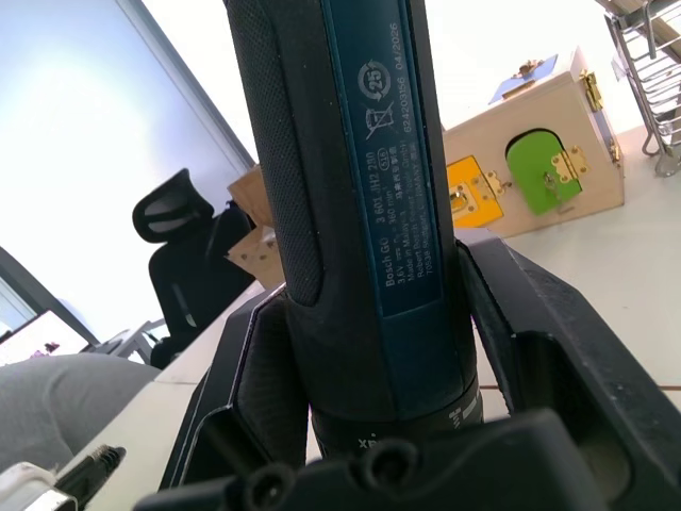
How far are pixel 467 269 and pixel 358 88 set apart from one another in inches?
1.36

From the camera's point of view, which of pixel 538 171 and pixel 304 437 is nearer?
pixel 304 437

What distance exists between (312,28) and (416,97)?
0.060ft

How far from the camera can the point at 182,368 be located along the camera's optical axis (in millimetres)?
652

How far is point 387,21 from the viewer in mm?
61

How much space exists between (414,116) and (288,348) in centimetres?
4.8

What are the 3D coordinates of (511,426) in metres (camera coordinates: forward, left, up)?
(0.045, -0.019, -0.019)

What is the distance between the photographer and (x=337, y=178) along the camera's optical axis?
6.3cm

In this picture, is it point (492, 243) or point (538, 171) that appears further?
point (538, 171)

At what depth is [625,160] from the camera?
0.443 meters

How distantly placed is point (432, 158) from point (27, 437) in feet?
3.278

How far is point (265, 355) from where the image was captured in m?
0.072

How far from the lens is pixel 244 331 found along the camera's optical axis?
0.073 metres

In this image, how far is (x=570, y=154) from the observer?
1.162 ft

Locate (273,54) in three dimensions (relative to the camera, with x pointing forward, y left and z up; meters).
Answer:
(0.061, 0.010, 0.029)

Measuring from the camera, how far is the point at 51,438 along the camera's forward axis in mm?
790

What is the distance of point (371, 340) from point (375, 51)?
1.77 inches

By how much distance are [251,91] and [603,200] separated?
0.392 metres

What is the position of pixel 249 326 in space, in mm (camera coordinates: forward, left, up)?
(74, 16, -13)

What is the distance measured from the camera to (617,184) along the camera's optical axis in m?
0.363

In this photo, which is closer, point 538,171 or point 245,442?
point 245,442
